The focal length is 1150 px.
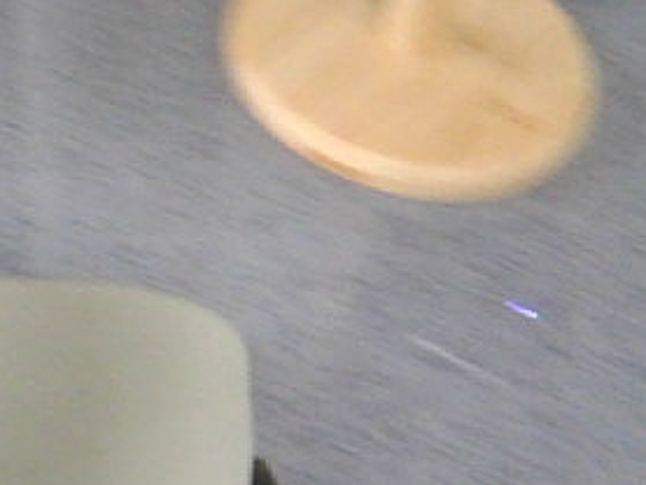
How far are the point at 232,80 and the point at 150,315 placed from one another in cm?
32.2

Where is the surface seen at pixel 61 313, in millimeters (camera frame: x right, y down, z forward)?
(-23, 6, 101)

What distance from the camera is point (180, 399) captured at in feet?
0.326

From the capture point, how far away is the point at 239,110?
0.410 metres

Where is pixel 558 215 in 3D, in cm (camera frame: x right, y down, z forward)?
(7.9, -0.9, 40.6)

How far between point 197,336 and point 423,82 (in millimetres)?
327

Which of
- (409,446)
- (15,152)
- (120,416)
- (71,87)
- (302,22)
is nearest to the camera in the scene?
(120,416)

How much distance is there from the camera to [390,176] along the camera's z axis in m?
0.394

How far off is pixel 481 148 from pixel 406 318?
76 millimetres

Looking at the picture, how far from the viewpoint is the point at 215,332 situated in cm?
10.8

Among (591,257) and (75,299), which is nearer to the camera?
(75,299)

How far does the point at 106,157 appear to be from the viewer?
1.259 feet

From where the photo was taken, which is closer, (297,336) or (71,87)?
(297,336)

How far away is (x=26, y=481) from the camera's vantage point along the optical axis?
0.291 ft

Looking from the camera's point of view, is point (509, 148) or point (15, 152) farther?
point (509, 148)

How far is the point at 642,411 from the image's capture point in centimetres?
35.9

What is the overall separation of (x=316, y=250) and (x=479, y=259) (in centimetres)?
5.4

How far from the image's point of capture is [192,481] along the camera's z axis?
0.310 ft

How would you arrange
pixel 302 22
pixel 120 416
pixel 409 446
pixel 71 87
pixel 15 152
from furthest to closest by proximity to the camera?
pixel 302 22 → pixel 71 87 → pixel 15 152 → pixel 409 446 → pixel 120 416

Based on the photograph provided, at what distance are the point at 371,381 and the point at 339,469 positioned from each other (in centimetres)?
3.3

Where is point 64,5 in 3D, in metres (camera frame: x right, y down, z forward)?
(-0.097, -0.089, 0.427)

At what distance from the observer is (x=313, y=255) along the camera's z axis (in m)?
0.374

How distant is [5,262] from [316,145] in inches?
4.52
